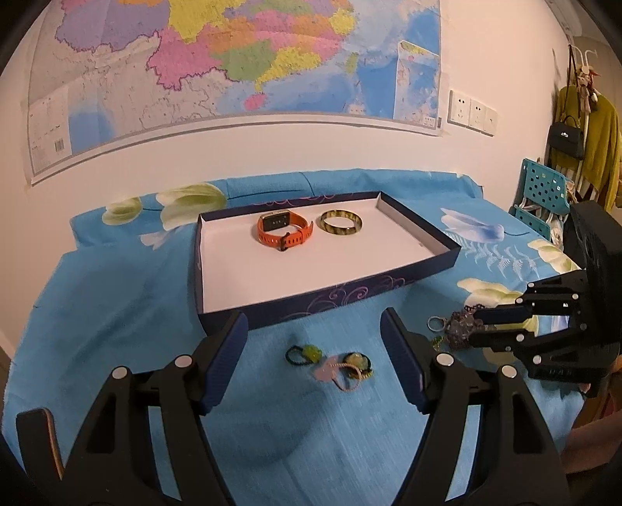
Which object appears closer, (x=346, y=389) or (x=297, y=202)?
(x=346, y=389)

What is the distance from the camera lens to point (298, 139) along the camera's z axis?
38.9cm

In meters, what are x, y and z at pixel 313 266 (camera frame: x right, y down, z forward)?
(0.001, 0.017, 0.265)

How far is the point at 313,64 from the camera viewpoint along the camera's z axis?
31.5 cm

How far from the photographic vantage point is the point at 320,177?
1.384ft

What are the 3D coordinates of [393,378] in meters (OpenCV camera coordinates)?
(0.061, 0.097, 0.156)

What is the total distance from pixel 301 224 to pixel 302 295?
155mm

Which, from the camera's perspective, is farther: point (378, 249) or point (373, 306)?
point (378, 249)

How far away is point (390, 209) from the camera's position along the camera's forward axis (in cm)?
37.8

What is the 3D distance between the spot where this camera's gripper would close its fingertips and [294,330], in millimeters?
73

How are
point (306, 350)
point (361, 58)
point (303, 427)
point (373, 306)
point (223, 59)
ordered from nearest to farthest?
point (303, 427)
point (306, 350)
point (373, 306)
point (223, 59)
point (361, 58)

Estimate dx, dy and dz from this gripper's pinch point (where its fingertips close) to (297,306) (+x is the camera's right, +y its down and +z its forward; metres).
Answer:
(-0.012, 0.011, 0.063)

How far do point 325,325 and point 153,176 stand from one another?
364 millimetres

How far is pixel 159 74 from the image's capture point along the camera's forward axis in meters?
0.239

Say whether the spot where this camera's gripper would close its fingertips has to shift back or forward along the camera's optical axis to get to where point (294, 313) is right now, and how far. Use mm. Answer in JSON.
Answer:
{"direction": "forward", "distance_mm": 67}

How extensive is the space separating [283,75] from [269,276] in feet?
1.056

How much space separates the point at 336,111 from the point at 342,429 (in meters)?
0.450

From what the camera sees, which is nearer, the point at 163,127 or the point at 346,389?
the point at 346,389

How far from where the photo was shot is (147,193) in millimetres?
336

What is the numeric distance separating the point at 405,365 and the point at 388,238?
10.29 inches

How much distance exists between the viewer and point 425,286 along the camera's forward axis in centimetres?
24.3

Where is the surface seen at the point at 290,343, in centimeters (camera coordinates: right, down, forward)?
(-1.8, 7.4, 18.3)

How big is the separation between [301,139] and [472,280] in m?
0.351

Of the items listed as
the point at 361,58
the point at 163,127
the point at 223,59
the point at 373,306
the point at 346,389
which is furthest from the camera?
the point at 361,58

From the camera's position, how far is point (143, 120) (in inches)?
10.66

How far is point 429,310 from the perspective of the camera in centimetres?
21.5

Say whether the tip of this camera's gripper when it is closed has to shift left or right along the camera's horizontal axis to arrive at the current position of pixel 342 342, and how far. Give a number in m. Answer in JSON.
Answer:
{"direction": "right", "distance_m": 0.024}
